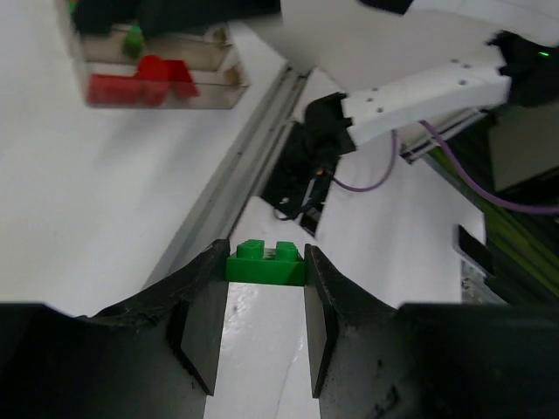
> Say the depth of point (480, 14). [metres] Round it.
0.32 metres
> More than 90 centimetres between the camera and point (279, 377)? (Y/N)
N
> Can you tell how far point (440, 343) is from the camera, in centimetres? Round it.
3 centimetres
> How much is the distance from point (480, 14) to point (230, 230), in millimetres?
382 millimetres
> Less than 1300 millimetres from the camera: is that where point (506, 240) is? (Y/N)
N
